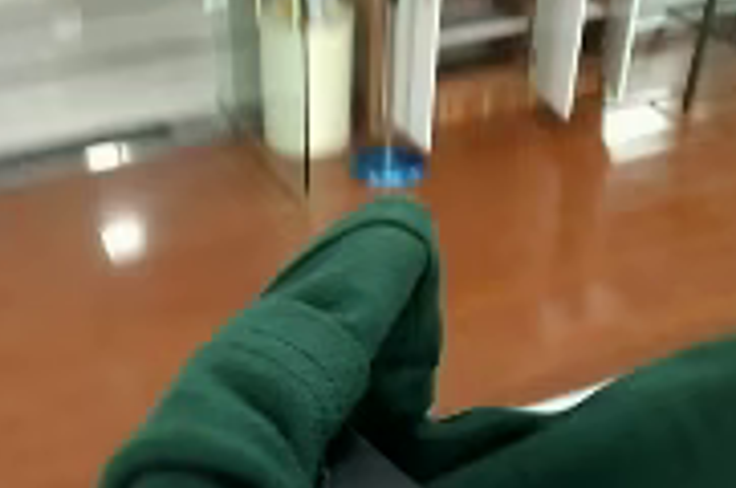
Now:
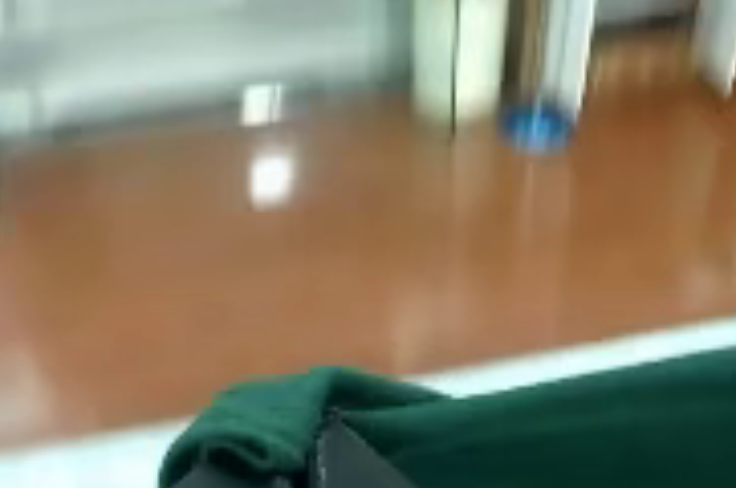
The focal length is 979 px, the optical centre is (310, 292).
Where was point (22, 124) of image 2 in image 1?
out of view
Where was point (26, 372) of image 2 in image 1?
out of view
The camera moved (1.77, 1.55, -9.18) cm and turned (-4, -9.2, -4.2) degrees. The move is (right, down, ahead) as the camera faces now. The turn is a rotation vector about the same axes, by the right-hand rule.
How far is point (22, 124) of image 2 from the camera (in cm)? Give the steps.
Same point in image 1: out of view, so can't triangulate
Depth ~ 147.2 cm
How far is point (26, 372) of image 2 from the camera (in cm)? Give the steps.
Same point in image 1: out of view, so can't triangulate
Depth ~ 103.8 cm
